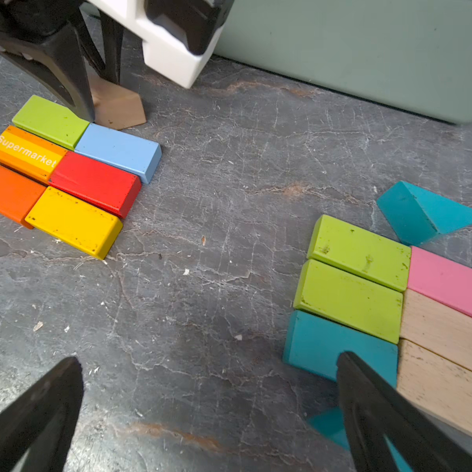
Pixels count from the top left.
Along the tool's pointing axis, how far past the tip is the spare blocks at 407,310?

About 63mm.

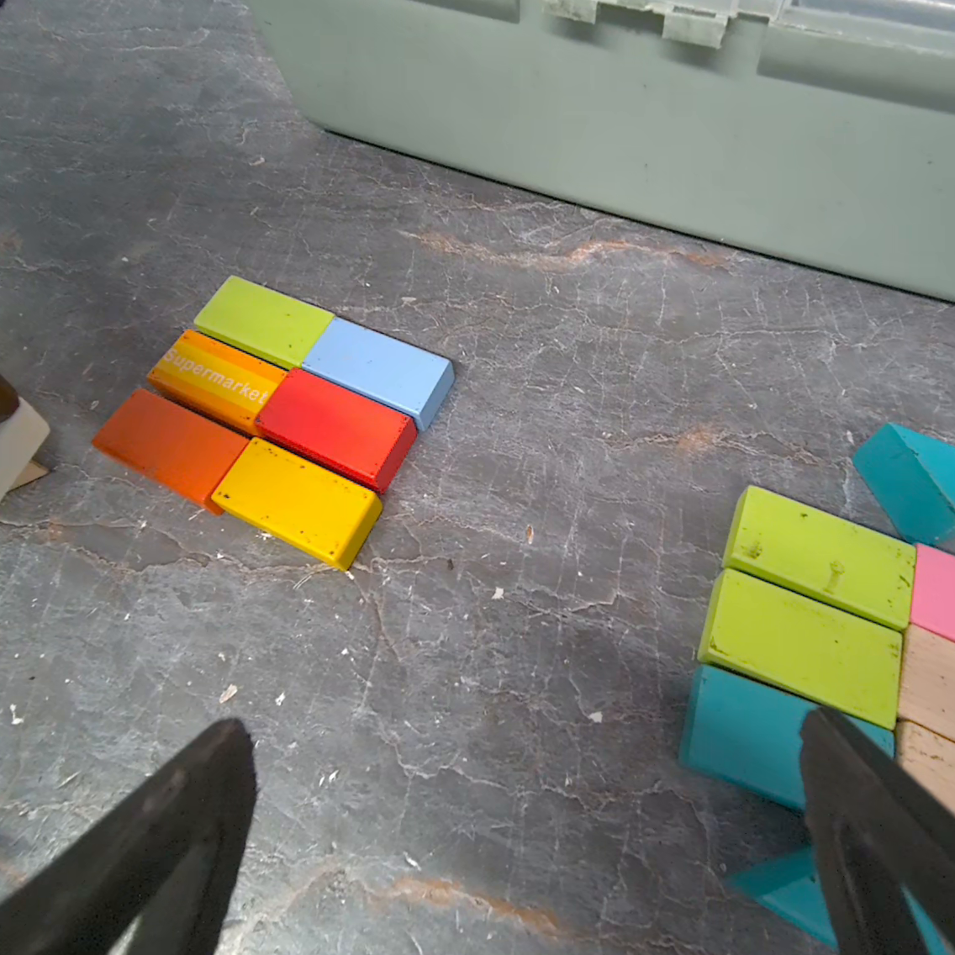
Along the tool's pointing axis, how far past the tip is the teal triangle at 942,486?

About 110mm.

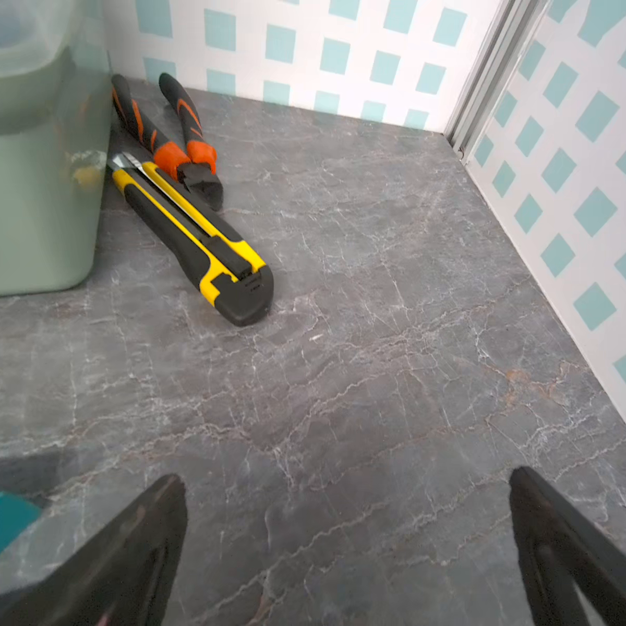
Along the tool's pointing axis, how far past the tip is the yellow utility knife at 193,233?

About 141mm.

